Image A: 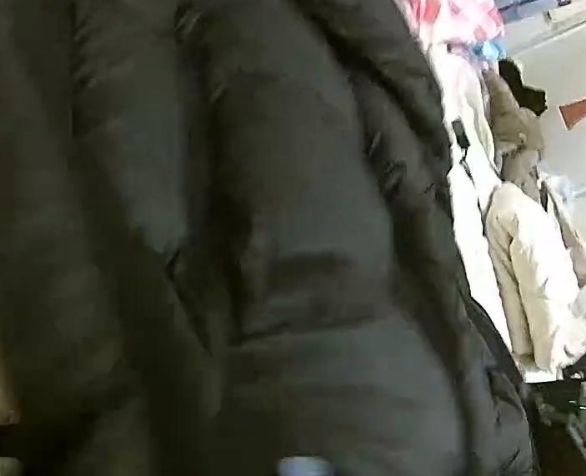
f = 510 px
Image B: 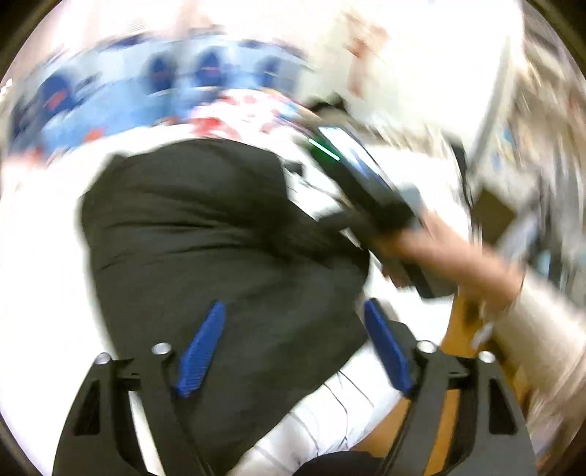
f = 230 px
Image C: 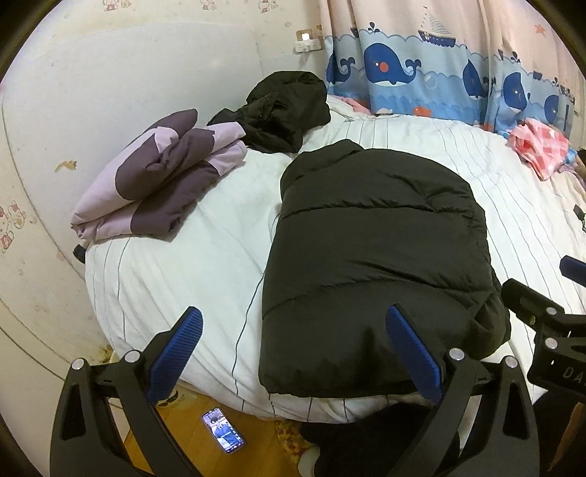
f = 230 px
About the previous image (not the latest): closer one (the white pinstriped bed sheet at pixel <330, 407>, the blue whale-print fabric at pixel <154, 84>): The white pinstriped bed sheet
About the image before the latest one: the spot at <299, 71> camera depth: 1.11 m
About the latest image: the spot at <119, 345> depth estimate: 0.28 m
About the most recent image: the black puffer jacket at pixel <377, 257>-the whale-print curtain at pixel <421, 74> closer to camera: The black puffer jacket
